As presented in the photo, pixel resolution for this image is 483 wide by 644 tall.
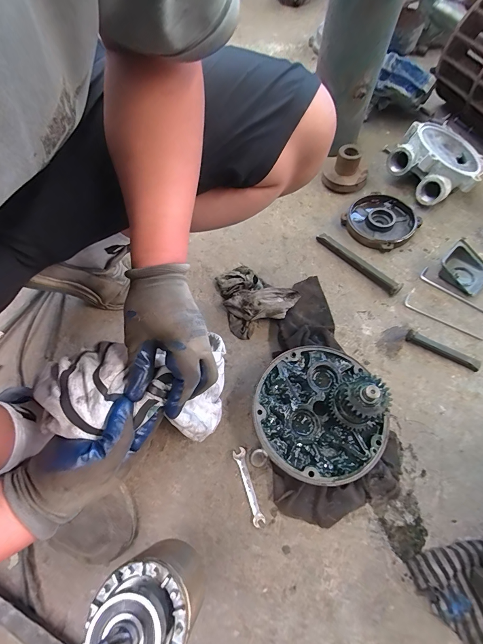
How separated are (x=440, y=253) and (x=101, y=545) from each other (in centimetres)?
84.9

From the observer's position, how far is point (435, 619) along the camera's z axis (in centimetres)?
41.1

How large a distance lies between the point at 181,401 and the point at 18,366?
0.488 metres

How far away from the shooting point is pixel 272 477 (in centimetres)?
49.1

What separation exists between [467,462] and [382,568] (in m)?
0.218

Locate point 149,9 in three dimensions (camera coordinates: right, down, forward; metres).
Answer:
(-0.064, -0.218, 0.211)

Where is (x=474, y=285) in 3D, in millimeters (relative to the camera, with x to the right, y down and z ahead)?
(494, -78, 642)

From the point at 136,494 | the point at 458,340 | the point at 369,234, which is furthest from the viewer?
the point at 369,234

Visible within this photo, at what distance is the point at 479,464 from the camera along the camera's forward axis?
49.5 centimetres

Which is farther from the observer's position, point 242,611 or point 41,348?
point 41,348

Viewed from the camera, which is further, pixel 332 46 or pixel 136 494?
pixel 332 46

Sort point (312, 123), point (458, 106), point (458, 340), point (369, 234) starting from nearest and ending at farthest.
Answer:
point (312, 123) < point (458, 340) < point (369, 234) < point (458, 106)

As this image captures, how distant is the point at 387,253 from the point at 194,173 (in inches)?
21.11

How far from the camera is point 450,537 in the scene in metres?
0.454

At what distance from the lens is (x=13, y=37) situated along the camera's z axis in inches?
6.05

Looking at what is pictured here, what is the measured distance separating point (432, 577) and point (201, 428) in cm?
38.3

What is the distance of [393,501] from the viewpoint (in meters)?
0.475

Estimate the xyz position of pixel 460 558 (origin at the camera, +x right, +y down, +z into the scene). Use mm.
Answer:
(310, 335, 428)

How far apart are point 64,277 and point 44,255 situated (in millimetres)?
175

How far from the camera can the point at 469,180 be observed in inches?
28.60

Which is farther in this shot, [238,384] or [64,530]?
[238,384]

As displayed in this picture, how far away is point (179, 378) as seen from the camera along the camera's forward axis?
29.3 centimetres

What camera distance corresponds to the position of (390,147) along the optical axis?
95.3cm
